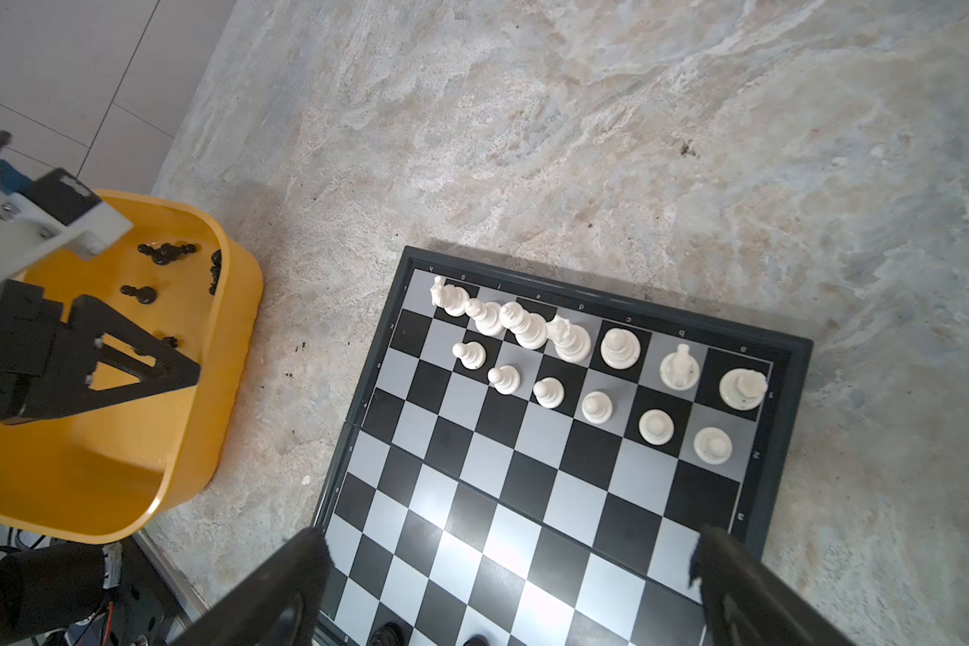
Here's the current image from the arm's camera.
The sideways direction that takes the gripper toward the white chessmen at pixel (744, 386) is right.
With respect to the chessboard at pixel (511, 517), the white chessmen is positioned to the right in the frame.
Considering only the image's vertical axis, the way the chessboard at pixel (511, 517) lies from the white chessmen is down.
